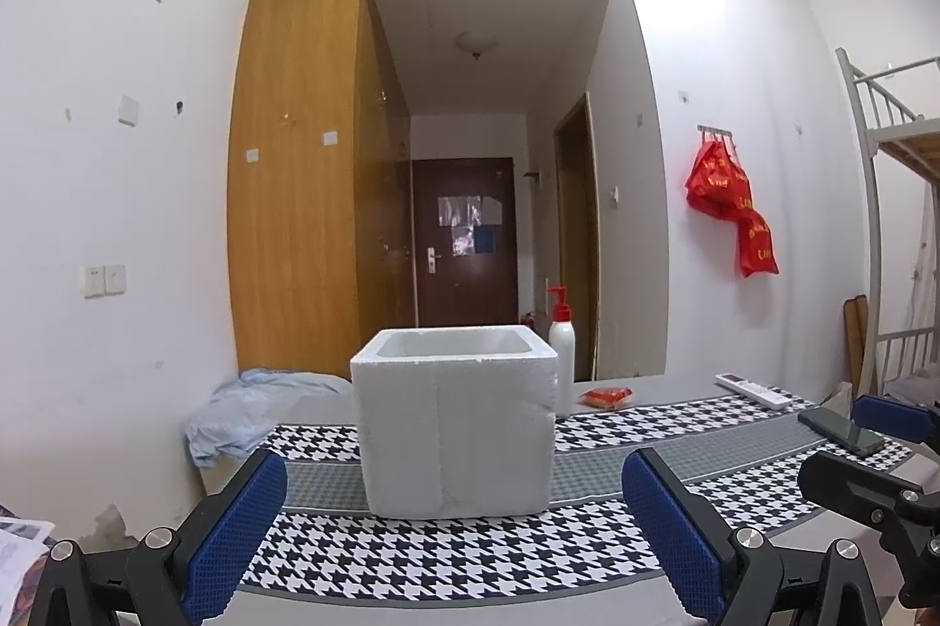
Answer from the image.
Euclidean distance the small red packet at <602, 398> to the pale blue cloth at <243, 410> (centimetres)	123.1
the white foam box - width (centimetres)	17.4
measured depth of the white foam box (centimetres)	34.6
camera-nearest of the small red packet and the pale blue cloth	small red packet
